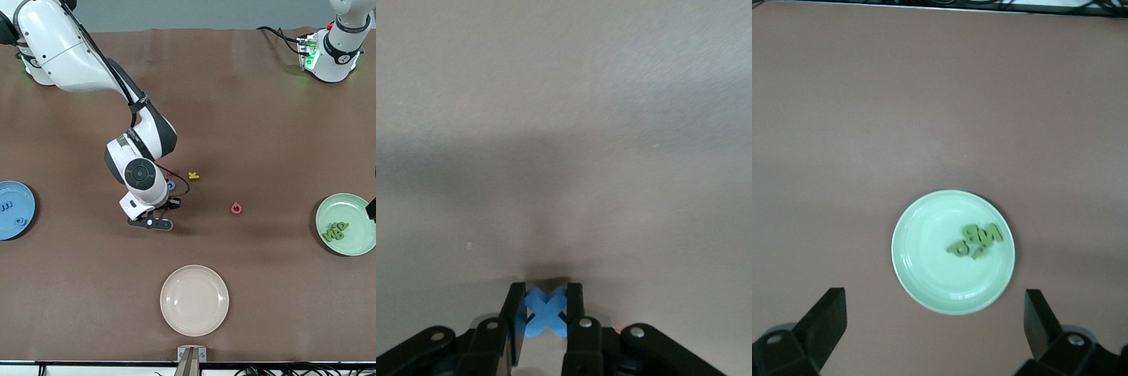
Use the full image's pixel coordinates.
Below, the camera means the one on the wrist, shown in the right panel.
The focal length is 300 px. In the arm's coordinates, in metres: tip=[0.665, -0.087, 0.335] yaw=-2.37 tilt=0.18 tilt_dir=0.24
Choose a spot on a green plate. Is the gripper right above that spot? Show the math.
Green plate: at (945, 283)
Going straight down, the gripper lands at: (980, 230)
Error right in the image ≈ -0.062 m
Error up in the image ≈ -0.091 m
Image right, in the arm's axes = (cos(yaw), sin(yaw)) = (cos(-2.37), sin(-2.37)) = (-0.717, -0.697)
Image up, in the arm's axes = (-sin(yaw), cos(yaw)) = (0.697, -0.717)
Move = error right × image right + error up × image up = -0.062 × (-0.717, -0.697) + (-0.091) × (0.697, -0.717) = (-0.019, 0.108) m
Target = tip + move = (0.665, -0.087) + (-0.019, 0.108) = (0.646, 0.021) m
Distance to move = √((-0.019)² + 0.108²) = 0.110 m
Lined up (within 0.02 m)? 0.110 ≥ 0.02, so no
